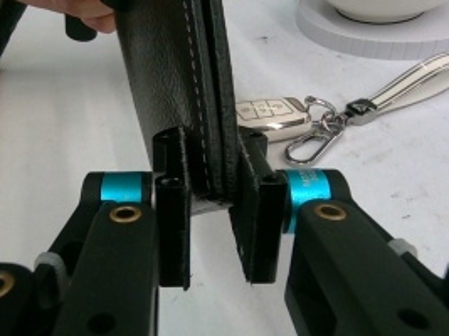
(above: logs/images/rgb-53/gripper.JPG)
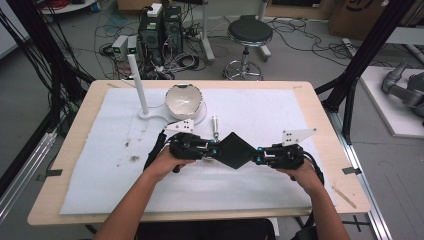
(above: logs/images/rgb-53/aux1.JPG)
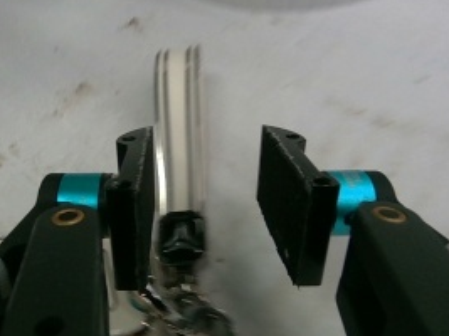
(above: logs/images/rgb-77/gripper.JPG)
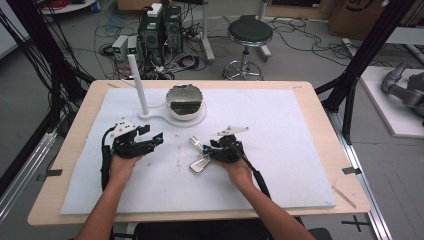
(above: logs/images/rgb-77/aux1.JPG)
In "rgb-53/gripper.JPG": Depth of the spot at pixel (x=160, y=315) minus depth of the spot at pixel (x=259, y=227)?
3.2in
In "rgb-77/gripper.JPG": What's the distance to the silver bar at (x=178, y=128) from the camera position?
5.5in
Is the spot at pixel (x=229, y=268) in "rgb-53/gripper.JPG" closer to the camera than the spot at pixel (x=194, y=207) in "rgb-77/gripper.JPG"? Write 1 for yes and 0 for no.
0
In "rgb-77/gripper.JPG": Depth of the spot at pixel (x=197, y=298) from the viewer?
4.4in
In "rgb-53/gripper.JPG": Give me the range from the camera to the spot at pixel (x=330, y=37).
13.0in
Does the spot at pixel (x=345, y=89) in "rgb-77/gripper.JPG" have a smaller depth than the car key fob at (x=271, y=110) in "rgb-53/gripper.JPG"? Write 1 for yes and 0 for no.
1
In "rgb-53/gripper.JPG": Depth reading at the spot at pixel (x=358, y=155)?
9.4in
